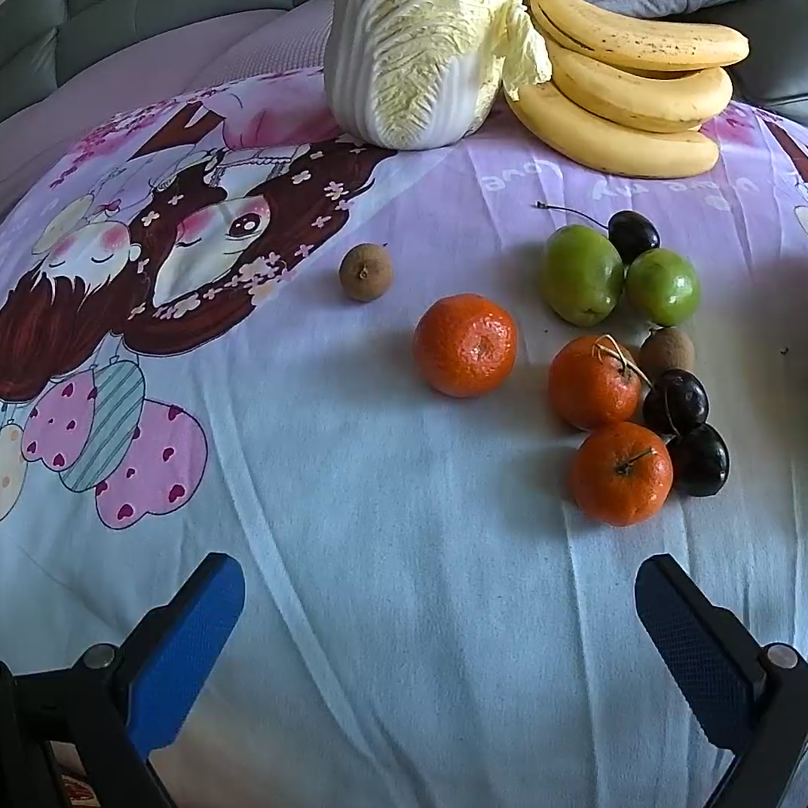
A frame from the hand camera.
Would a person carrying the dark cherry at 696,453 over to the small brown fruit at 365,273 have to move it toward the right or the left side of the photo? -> left
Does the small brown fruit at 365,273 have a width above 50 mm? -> nope
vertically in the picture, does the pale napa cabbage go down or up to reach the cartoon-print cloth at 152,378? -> down
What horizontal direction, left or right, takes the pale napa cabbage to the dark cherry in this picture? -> right
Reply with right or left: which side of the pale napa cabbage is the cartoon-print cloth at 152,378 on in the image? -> left
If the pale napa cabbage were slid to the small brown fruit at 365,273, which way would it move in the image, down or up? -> down
